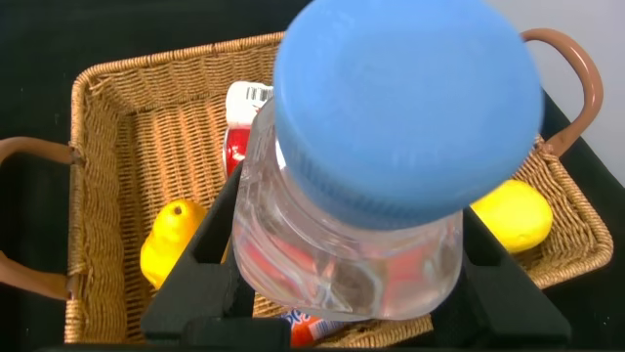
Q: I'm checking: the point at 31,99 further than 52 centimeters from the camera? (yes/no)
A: No.
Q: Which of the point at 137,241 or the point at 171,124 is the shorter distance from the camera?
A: The point at 137,241.
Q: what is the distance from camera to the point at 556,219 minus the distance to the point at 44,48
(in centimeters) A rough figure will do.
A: -12 centimeters.
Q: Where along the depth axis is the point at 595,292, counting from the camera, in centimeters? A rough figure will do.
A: 29 centimeters.
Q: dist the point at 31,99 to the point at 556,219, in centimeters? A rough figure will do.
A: 57 centimeters.
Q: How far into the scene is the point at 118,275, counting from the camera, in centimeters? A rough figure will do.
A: 27 centimeters.
